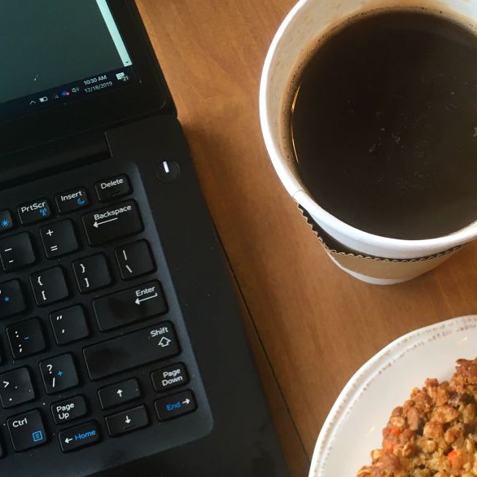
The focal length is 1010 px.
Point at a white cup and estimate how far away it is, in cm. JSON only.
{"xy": [470, 10], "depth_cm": 35.4}
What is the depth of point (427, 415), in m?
0.388
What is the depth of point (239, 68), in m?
0.433
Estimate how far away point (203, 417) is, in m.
0.401
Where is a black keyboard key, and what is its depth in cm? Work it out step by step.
Location: (131, 350)
Edges: (87, 365), (176, 336)
Size in the image = √((176 - 87)² + (365 - 336)²) = 94 px
Physical size ≈ 3.6 cm
Depth = focal length × physical size / size in the image = 1010 × 3.6 / 94 = 38.7 cm
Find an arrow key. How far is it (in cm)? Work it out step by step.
Location: (127, 421)
Edges: (107, 428), (146, 414)
Size in the image = √((146 - 107)² + (428 - 414)²) = 41 px
Physical size ≈ 1.6 cm
Depth = focal length × physical size / size in the image = 1010 × 1.6 / 41 = 39.4 cm
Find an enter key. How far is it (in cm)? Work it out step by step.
Location: (129, 305)
Edges: (95, 316), (163, 295)
Size in the image = √((163 - 95)² + (316 - 295)²) = 71 px
Physical size ≈ 2.8 cm
Depth = focal length × physical size / size in the image = 1010 × 2.8 / 71 = 39.8 cm
